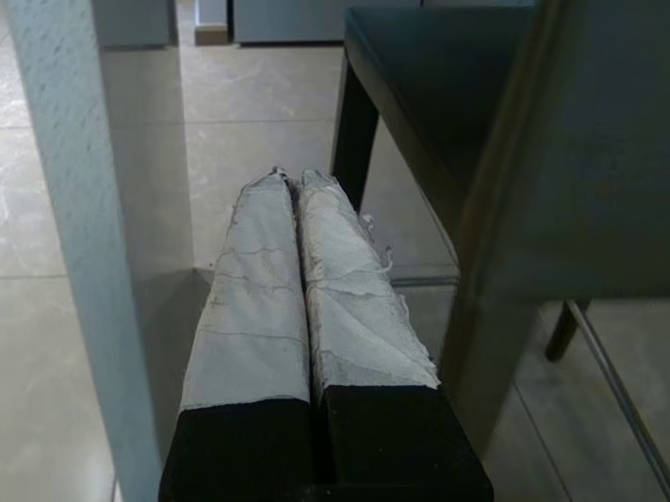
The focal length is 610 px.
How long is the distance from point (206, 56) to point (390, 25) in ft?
4.544

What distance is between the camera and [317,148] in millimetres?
1495

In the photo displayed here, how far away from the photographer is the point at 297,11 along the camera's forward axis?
6.192ft

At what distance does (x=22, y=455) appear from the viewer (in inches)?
31.16

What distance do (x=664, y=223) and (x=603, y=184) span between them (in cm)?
4.5

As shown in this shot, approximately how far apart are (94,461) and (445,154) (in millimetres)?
647

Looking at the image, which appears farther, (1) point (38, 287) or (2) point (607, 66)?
(1) point (38, 287)

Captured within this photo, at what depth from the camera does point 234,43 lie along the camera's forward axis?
6.380 ft

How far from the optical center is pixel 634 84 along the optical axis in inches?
10.74

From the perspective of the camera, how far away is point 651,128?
0.287m

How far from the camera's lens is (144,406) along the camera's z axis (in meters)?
0.435

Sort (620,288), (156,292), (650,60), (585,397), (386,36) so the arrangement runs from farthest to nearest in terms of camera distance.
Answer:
(585,397)
(386,36)
(156,292)
(620,288)
(650,60)

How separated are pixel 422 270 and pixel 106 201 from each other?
3.010ft

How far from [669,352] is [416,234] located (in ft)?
1.514

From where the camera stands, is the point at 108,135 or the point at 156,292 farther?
the point at 156,292

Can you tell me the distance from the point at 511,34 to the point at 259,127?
1012mm

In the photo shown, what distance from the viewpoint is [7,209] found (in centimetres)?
119.0

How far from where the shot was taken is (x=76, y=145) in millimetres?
295

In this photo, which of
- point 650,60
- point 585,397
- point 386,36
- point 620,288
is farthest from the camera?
point 585,397

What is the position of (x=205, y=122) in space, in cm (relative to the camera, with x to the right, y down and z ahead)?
(-33.4, -33.1, 154.5)

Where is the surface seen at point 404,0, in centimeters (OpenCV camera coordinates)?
(21.3, -78.5, 193.8)

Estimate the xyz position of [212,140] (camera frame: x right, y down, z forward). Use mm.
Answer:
(-303, -273, 1482)

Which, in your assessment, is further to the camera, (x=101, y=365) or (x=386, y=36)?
(x=386, y=36)
